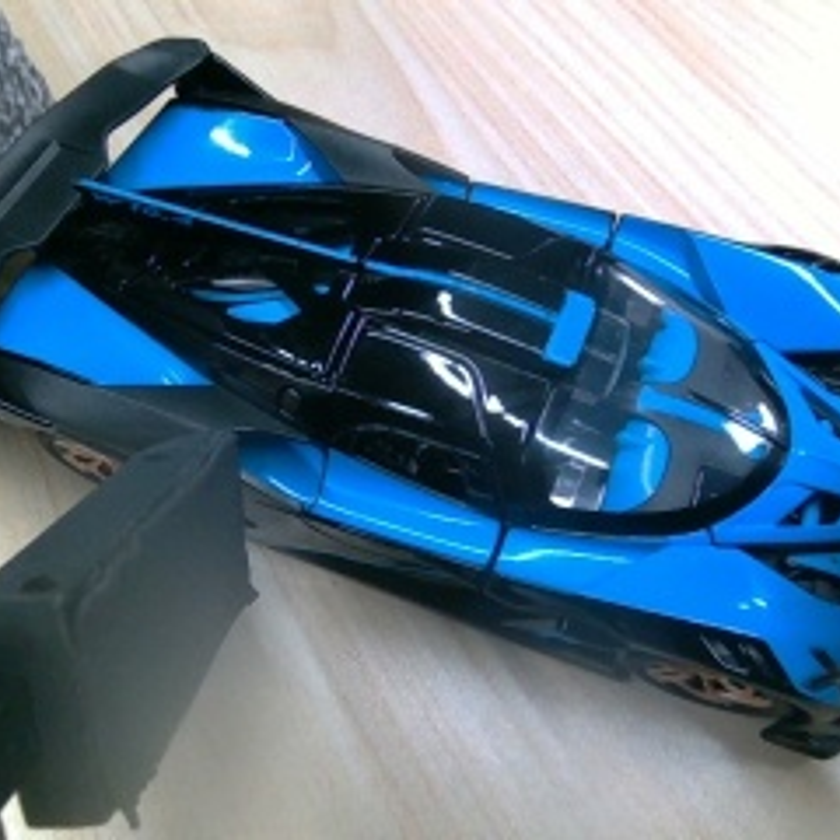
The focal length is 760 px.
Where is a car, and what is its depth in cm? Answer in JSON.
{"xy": [554, 397], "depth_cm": 9.7}
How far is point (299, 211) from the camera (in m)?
0.111
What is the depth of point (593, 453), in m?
0.097
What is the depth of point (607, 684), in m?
0.109
